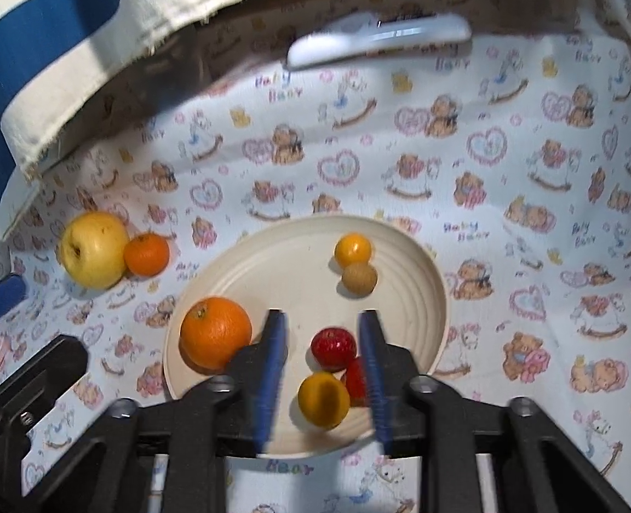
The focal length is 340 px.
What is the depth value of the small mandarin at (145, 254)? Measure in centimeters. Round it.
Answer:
Close to 31 cm.
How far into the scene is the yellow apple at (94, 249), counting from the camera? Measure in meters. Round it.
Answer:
Approximately 0.29 m.
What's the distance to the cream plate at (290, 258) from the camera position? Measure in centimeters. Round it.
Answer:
Estimated at 28 cm.
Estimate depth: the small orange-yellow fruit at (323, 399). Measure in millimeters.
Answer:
That's 160 mm.
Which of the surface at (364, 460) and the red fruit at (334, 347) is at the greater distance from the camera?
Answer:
The red fruit at (334, 347) lies farther out.
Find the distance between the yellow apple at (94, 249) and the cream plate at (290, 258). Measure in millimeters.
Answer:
Approximately 204 mm.
